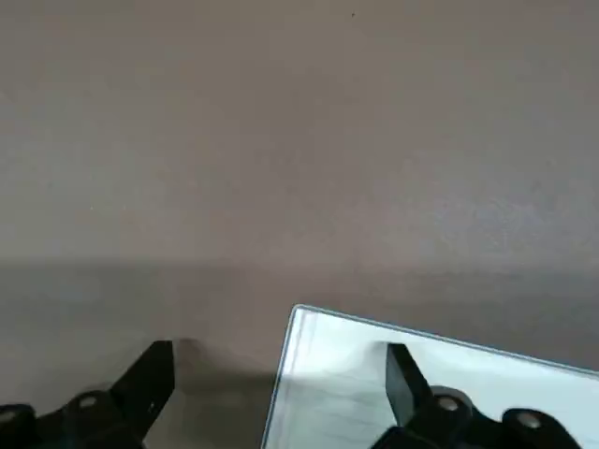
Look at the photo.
Centering the claw on the notebook at <342, 374> means moving it 2.5 centimeters right and 0.6 centimeters down.
From the viewpoint of this photo, the notebook at <342, 374> is 14.4 centimeters away.
